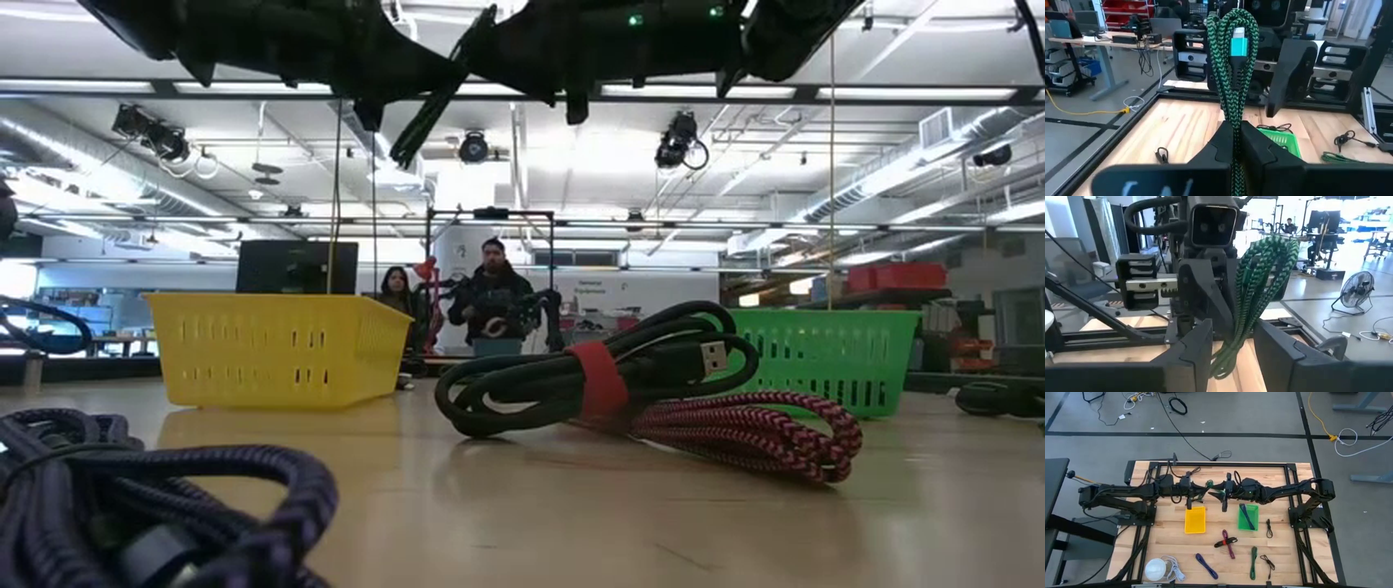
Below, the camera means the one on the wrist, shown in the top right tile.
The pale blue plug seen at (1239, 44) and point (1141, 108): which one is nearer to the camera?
the pale blue plug seen at (1239, 44)
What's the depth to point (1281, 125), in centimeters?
56.6 centimeters
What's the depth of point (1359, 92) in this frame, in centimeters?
59.6 centimeters
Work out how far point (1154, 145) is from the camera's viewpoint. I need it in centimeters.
46.4 centimeters
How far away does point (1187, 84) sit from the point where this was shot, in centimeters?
80.1 centimeters
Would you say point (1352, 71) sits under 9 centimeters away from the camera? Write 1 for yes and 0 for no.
0
